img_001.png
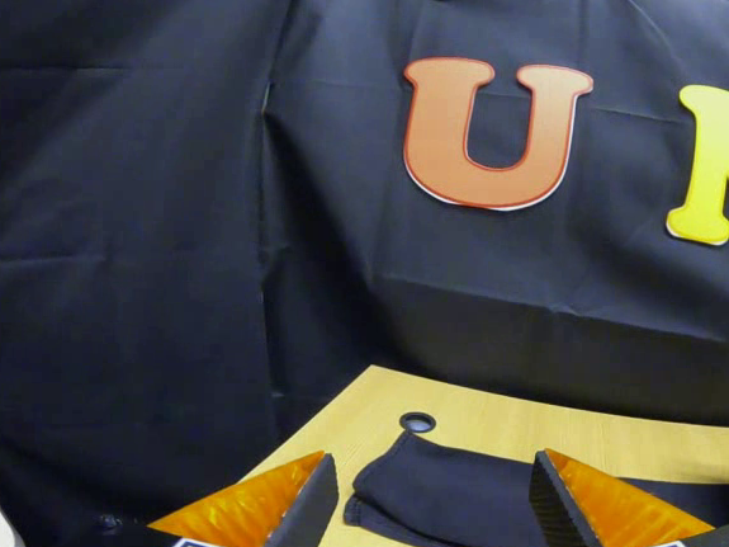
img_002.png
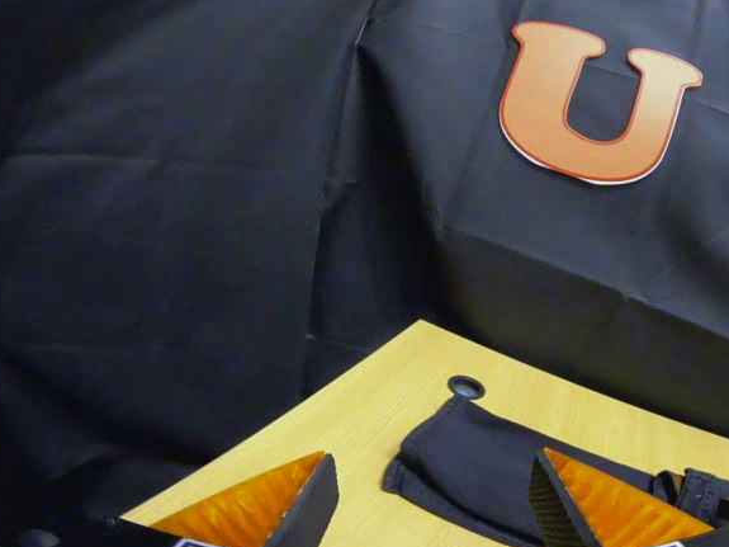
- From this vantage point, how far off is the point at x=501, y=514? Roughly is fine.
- 28 centimetres
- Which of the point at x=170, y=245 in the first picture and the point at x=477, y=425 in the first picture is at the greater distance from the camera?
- the point at x=170, y=245 in the first picture
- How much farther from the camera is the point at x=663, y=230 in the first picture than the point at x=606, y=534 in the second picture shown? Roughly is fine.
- 41 centimetres
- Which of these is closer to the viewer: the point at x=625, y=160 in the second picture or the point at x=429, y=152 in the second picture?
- the point at x=625, y=160 in the second picture
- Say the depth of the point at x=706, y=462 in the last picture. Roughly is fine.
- 36 centimetres
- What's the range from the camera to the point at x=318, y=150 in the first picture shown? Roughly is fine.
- 69 centimetres
